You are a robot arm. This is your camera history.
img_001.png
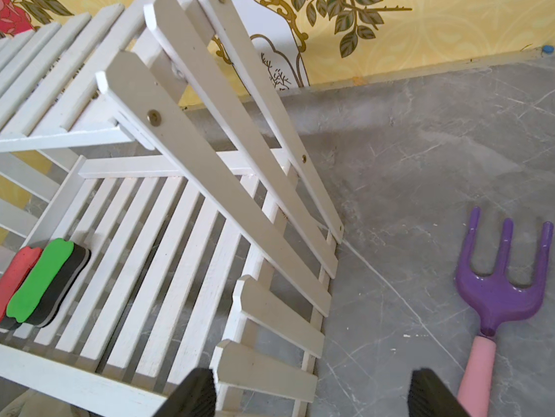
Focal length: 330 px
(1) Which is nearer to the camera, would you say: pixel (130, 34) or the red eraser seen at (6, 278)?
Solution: pixel (130, 34)
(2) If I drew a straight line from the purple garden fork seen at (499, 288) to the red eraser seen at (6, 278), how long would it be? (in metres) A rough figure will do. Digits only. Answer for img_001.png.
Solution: 0.46
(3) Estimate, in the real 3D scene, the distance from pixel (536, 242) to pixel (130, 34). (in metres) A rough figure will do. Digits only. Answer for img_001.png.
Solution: 0.37
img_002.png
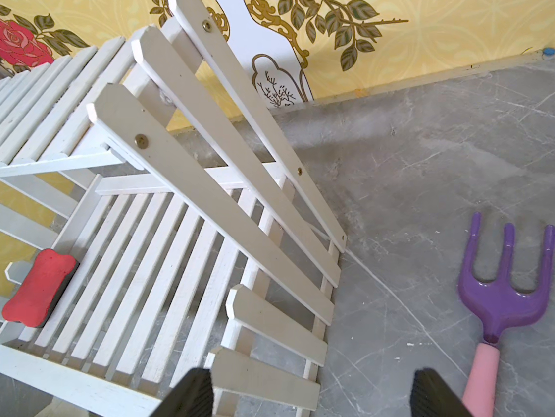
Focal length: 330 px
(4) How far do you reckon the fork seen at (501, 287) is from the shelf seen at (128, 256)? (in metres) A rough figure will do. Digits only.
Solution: 0.36
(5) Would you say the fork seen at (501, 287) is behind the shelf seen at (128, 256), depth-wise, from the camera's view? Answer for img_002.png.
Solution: No.
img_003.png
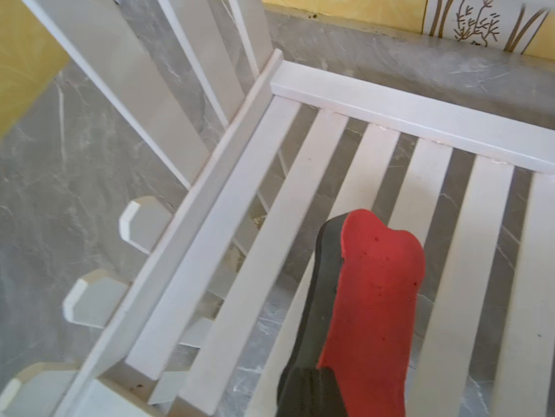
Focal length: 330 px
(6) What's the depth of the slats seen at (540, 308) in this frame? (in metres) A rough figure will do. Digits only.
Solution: 0.14
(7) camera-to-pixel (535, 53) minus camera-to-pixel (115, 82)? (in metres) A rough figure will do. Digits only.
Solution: 0.24
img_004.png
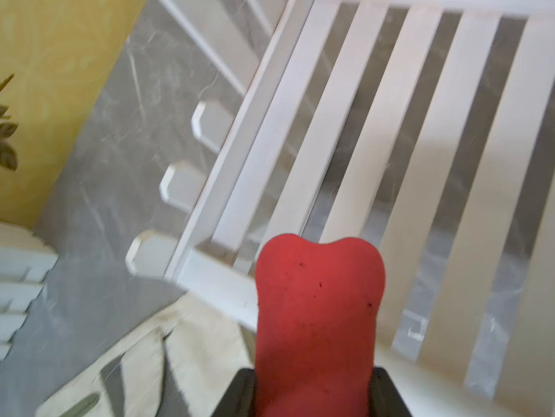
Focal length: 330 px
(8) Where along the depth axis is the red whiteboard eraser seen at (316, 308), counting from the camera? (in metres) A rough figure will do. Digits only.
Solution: 0.09
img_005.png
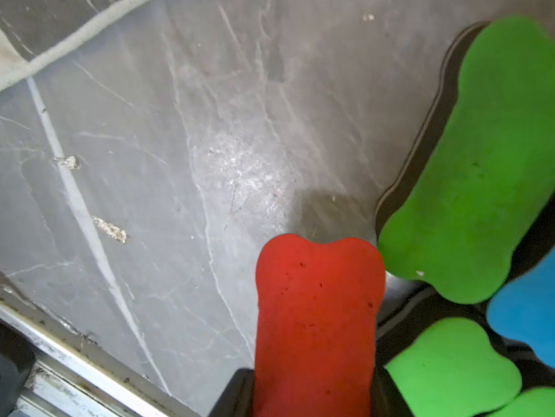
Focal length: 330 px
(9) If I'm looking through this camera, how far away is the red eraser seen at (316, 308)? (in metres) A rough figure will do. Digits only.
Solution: 0.09
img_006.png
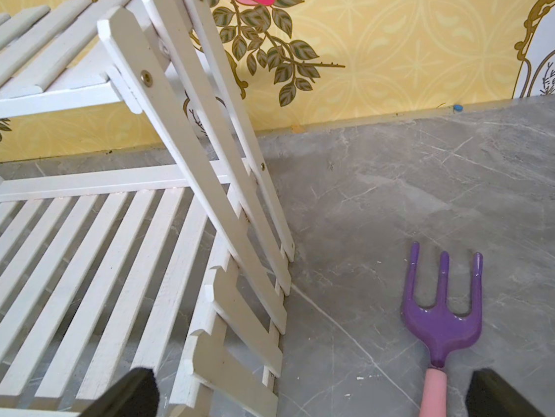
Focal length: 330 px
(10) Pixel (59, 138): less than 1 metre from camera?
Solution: Yes.
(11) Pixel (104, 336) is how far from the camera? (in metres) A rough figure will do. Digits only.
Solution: 0.24
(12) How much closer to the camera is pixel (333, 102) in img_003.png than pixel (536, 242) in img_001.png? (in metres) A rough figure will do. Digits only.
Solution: 0.11
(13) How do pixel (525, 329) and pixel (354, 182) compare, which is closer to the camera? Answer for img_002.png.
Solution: pixel (525, 329)
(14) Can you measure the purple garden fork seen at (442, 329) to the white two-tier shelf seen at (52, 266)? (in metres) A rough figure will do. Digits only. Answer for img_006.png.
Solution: 0.34
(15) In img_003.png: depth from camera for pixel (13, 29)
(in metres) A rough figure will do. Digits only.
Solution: 0.46
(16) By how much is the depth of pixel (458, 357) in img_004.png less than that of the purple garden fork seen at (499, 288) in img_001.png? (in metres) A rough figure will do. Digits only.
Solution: 0.15
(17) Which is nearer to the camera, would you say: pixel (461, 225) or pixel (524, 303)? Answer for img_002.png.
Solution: pixel (524, 303)
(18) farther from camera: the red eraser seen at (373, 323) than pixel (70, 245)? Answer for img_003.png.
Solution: No.
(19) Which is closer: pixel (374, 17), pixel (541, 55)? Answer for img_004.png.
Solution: pixel (541, 55)
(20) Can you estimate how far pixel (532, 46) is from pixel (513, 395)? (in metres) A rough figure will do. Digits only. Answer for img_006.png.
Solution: 0.53
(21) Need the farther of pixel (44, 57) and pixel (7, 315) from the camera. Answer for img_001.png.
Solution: pixel (7, 315)
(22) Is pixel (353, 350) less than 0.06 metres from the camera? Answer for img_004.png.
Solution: No.
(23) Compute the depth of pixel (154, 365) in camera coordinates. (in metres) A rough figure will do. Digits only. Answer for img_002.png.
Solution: 0.27
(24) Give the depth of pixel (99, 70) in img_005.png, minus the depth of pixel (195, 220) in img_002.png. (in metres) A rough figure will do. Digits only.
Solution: -0.22
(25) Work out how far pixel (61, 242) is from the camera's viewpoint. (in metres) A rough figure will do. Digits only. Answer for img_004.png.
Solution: 0.46
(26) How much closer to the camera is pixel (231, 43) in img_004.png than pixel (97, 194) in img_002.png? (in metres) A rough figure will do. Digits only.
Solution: 0.25
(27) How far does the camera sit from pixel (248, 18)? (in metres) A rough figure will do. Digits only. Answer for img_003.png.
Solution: 0.18
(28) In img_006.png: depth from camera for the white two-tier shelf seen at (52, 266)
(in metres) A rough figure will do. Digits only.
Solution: 0.29
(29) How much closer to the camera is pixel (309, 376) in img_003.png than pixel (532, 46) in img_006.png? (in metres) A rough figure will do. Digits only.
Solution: 0.34
